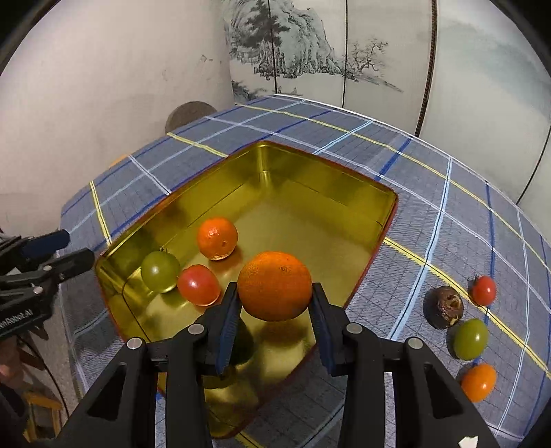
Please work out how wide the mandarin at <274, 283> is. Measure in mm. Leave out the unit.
38
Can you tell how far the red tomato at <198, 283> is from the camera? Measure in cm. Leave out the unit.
14.9
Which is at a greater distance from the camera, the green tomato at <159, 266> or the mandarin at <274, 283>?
green tomato
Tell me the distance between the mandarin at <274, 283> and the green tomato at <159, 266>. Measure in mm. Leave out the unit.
109
